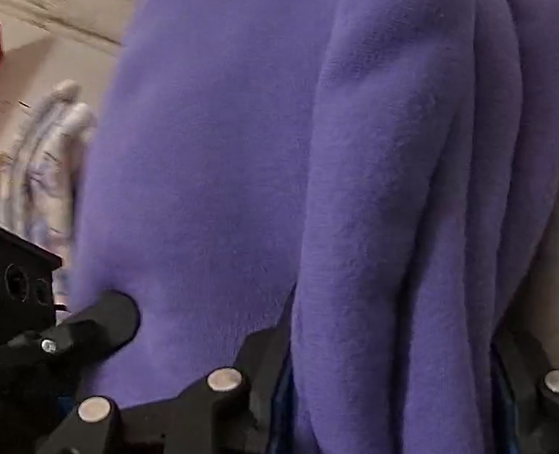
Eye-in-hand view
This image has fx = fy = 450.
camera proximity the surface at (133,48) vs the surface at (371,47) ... the surface at (371,47)
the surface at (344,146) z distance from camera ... 0.094 meters
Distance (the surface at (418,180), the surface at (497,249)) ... 0.026 meters
